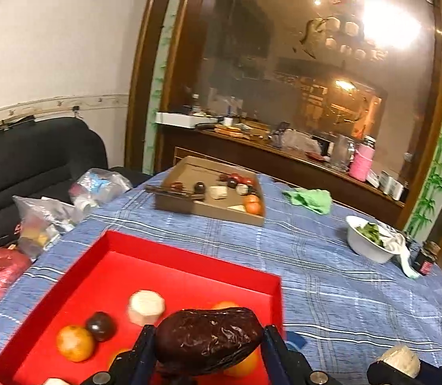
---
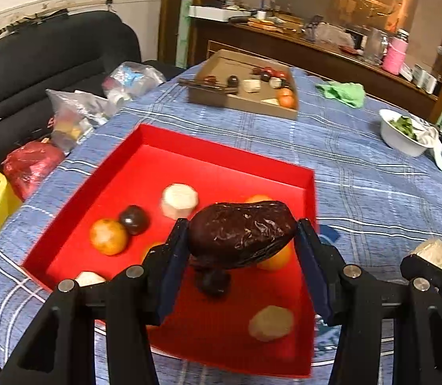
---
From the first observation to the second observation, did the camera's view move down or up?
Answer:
Down
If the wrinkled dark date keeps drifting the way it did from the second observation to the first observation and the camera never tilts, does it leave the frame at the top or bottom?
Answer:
Bottom
